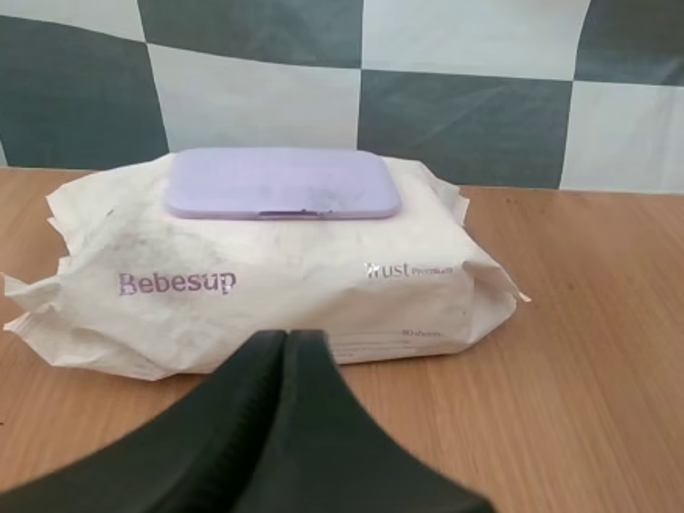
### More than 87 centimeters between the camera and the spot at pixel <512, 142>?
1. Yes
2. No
2.

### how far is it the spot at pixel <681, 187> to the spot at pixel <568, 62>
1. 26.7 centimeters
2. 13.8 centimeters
2.

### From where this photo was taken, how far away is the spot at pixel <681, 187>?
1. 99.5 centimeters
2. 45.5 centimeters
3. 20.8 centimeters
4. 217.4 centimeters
2.

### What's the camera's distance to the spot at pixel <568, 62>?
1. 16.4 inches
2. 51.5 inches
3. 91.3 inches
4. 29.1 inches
1.

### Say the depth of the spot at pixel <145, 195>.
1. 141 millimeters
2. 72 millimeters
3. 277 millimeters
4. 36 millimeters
3.

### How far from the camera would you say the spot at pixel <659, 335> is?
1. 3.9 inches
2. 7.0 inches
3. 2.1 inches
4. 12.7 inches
4.

